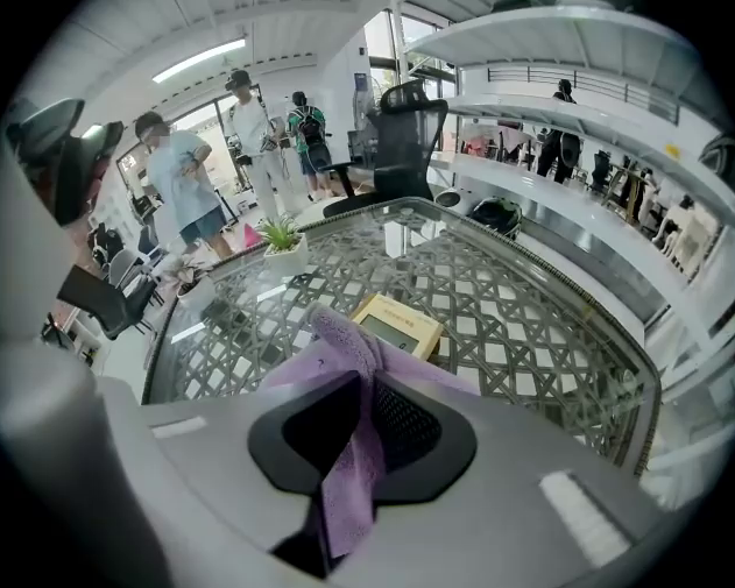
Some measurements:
Operator: Quick sanity check: the beige calculator at x=397, y=326 more than 20 cm out from the camera?
Robot: Nope
Operator: Find the depth of the purple cloth at x=345, y=356.
Robot: 12.0 cm
Operator: what is distance between the purple cloth at x=345, y=356 and the beige calculator at x=397, y=326
Robot: 5.9 cm
Operator: Along the viewing direction, how far away is the small potted plant at x=280, y=238?
Robot: 22.1 cm
